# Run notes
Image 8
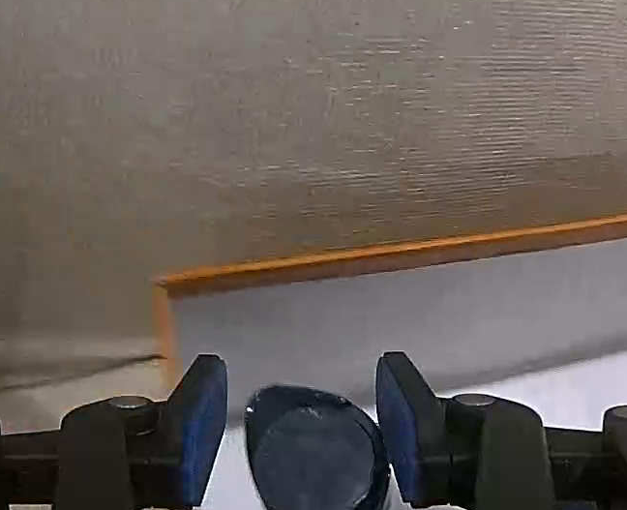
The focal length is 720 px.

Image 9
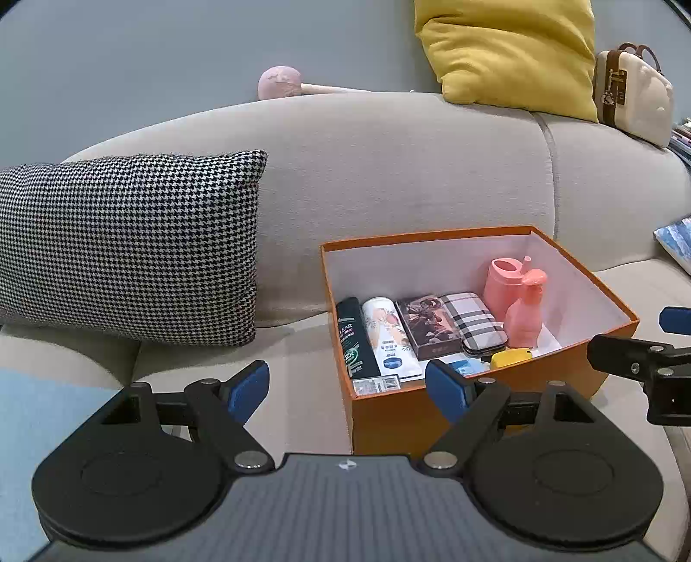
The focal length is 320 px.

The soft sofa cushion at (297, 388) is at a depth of 34.2 centimeters.
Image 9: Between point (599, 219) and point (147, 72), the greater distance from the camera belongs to point (599, 219).
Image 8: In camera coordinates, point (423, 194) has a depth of 30.5 centimeters.
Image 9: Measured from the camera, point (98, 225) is 27.5 centimeters away.
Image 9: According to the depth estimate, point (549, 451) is 5.5 centimeters from the camera.
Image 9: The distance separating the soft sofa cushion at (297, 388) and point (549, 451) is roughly 31.2 centimeters.
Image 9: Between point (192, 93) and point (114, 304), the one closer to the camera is point (114, 304).
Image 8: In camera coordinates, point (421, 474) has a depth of 10.2 centimeters.
